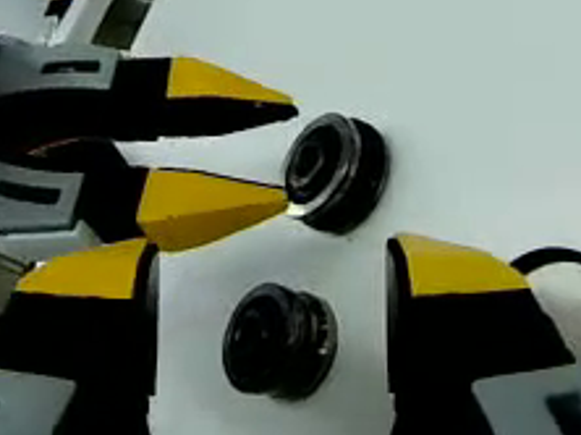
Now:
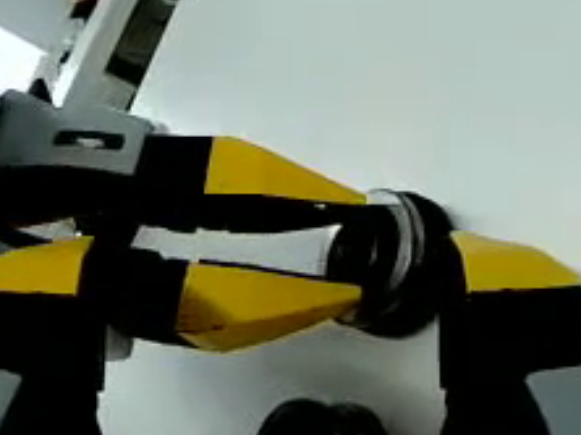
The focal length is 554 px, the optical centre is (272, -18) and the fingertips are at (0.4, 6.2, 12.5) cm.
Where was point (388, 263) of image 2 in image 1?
[330, 170]
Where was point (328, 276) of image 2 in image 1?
[281, 186]
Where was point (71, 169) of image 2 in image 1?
[56, 90]
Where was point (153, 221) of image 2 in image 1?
[123, 136]
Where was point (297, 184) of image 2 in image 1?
[243, 90]
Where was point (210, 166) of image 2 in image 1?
[170, 78]
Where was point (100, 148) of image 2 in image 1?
[80, 72]
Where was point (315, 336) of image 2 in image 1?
[270, 229]
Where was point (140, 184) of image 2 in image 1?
[113, 98]
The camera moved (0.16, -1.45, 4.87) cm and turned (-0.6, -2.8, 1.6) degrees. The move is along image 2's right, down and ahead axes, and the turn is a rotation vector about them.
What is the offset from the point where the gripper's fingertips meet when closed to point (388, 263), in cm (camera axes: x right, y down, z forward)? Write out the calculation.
Match in image 1: (330, 170)
Lens distortion: too large to triangulate
Estimated depth ≈ 13.1 cm
Right of the camera ≈ 3.1 cm
Down from the camera ≈ 7.4 cm
Offset = (right, down, depth) − fingertips = (3.1, 7.4, 13.1) − (0.4, 6.2, 12.5) = (2.7, 1.2, 0.6) cm
If I closed now, would that point be between the fingertips? maybe
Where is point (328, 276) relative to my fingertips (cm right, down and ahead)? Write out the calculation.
Match in image 1: (281, 186)
Lens distortion: too large to triangulate
Estimated depth ≈ 14.6 cm
Right of the camera ≈ 1.6 cm
Down from the camera ≈ 8.6 cm
Offset = (right, down, depth) − fingertips = (1.6, 8.6, 14.6) − (0.4, 6.2, 12.5) = (1.2, 2.4, 2.1) cm
If I closed now, would that point be between the fingertips? no
